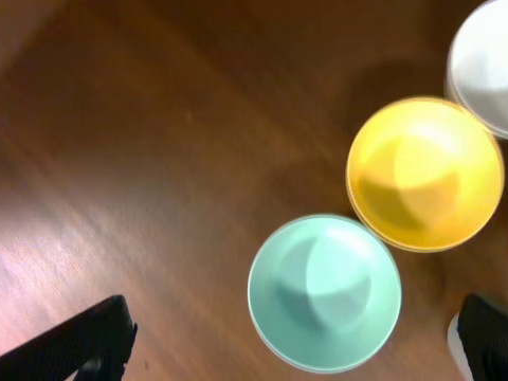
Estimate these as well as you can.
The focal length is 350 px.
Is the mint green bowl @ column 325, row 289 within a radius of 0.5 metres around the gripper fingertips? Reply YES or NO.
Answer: YES.
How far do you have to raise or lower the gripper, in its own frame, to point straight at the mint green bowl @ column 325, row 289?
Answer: Down: 0.147 metres.
